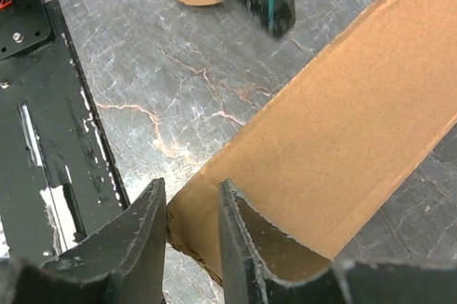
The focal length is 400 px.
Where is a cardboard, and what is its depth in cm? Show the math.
Position in the image: (325, 151)
Endpoints: (338, 36), (440, 138)
Size in the image = √((440 − 338)² + (138 − 36)²) = 144 px
Actual size ≈ 5.7 cm
Distance from the camera = focal length × actual size ÷ size in the image = 400 × 5.7 ÷ 144 = 15.8 cm
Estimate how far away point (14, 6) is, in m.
0.442
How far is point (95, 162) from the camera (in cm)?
38.1
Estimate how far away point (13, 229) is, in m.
0.371
